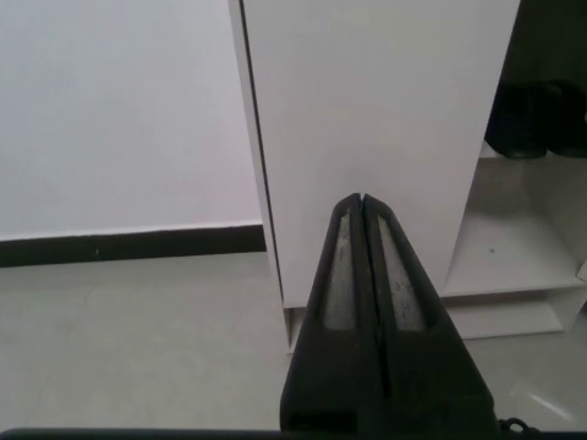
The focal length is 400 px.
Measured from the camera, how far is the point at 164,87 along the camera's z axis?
2.246 feet

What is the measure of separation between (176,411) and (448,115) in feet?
1.98

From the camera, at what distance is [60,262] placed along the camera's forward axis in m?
0.91

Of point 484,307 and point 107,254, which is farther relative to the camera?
point 107,254

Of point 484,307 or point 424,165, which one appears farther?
point 484,307

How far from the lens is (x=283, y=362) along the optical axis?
2.311 ft

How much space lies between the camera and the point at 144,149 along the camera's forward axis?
75.8cm

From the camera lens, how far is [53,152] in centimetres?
76.2

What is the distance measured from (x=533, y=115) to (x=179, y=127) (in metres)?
0.58

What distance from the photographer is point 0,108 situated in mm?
712

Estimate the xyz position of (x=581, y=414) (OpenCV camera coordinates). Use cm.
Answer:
(46.7, 31.7, 60.4)

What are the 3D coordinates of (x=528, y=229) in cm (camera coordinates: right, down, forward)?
(43.6, 1.7, 70.6)

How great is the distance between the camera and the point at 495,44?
14.62 inches

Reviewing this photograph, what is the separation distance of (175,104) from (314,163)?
366 millimetres

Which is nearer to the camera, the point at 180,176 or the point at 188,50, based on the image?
the point at 188,50

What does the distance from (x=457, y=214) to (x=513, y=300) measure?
35.6 cm

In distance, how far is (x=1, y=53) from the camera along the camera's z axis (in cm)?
65.8

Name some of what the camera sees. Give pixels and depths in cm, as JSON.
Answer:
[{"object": "black slippers", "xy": [538, 115], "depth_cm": 56.4}]
